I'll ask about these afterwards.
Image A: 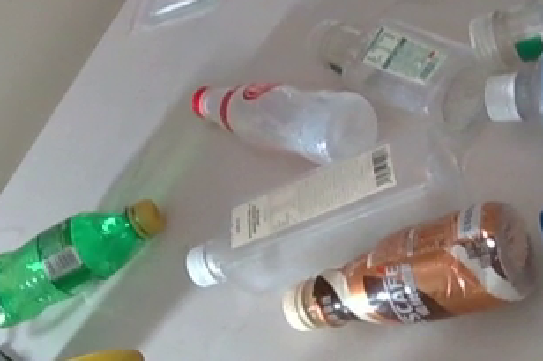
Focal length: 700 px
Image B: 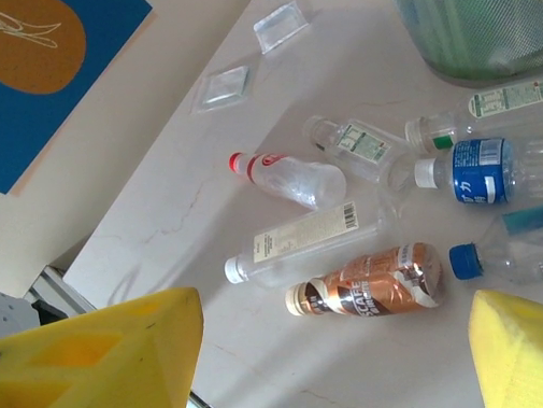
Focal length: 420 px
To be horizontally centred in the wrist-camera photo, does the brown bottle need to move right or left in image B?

Left

